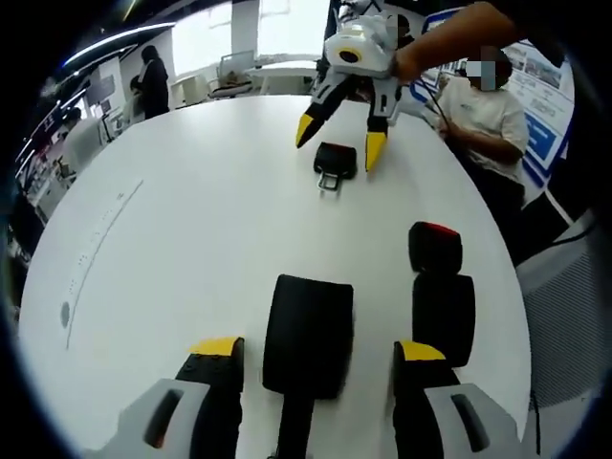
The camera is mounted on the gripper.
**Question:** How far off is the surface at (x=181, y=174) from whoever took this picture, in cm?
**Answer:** 23.3 centimeters

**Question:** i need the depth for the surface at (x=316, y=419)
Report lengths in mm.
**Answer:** 98 millimeters

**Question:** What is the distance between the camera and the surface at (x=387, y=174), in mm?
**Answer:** 253 millimeters

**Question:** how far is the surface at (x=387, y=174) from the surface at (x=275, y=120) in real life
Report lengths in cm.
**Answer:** 25.2 centimeters

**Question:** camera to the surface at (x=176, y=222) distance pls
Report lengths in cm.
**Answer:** 18.3 centimeters

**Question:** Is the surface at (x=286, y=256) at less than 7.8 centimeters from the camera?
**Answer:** nope

